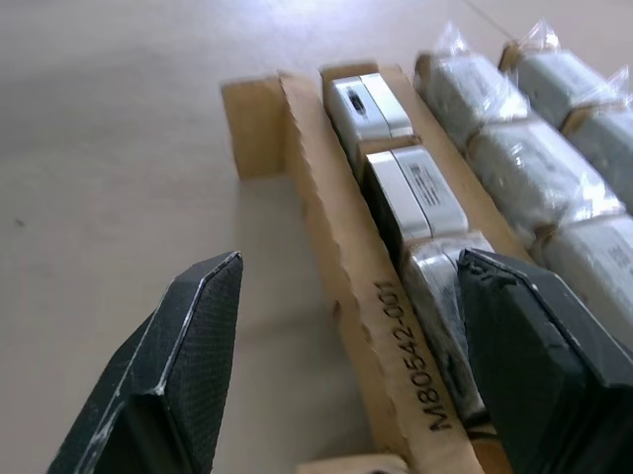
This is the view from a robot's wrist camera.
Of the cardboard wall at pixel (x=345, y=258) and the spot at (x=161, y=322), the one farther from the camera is the cardboard wall at pixel (x=345, y=258).
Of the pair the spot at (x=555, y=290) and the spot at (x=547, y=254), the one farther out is the spot at (x=547, y=254).
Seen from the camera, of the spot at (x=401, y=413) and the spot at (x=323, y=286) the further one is the spot at (x=323, y=286).
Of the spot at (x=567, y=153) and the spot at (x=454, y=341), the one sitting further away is the spot at (x=567, y=153).
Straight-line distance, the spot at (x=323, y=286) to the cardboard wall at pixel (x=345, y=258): 3.1 cm.
